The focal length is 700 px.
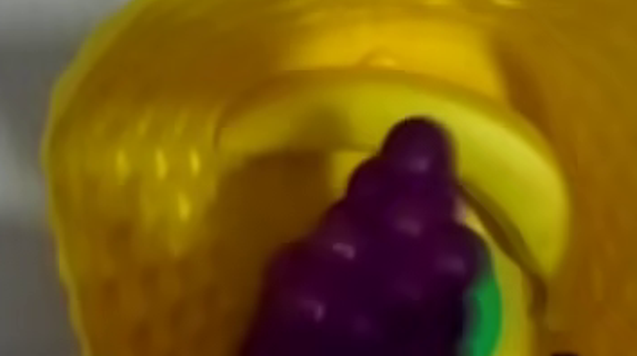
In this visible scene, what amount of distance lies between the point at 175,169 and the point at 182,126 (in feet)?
0.050

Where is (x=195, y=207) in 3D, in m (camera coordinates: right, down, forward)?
(-0.043, 0.010, 0.239)

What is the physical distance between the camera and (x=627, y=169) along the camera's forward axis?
228 millimetres

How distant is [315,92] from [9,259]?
17.4cm

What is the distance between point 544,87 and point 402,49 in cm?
5.5

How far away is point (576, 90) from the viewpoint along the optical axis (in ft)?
0.775

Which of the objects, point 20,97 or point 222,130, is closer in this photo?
point 222,130

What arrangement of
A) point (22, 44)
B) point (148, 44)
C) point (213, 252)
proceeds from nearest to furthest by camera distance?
point (148, 44) → point (213, 252) → point (22, 44)

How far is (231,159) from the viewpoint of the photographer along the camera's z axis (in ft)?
0.844

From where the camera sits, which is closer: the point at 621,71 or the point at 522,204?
the point at 621,71

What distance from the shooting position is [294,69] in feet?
0.843

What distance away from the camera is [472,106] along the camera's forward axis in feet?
0.800

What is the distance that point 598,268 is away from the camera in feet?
0.850

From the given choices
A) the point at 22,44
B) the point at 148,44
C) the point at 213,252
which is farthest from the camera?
the point at 22,44

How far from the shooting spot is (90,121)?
19.9 centimetres

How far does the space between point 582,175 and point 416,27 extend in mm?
84

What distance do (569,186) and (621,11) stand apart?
80 millimetres

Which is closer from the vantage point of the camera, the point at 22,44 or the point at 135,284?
the point at 135,284

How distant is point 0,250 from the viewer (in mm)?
310

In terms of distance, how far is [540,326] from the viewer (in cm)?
27.3

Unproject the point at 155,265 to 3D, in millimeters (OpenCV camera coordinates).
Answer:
(-53, 28, 220)

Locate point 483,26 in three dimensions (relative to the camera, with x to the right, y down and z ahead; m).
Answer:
(0.060, -0.056, 0.247)

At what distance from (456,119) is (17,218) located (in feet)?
0.673
